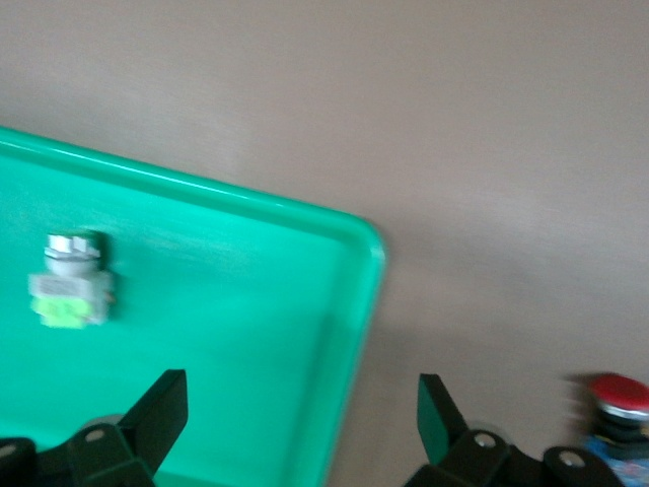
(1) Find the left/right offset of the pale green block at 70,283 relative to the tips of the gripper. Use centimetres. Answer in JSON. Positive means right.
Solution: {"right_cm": -15.8}
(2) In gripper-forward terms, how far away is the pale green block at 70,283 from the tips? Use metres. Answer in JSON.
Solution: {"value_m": 0.093}
